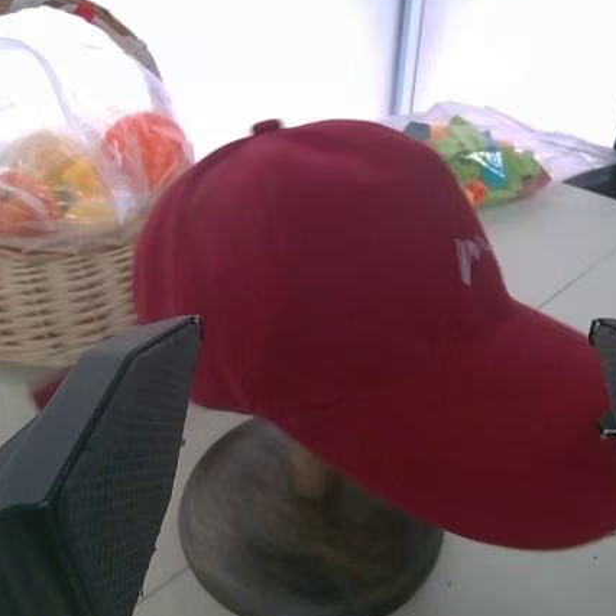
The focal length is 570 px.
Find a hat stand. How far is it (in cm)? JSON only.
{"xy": [304, 535], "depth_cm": 29.1}
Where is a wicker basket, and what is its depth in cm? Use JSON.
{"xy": [20, 284], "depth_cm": 37.6}
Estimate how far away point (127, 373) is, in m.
0.072
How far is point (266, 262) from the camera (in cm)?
19.0
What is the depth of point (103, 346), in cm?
8.1
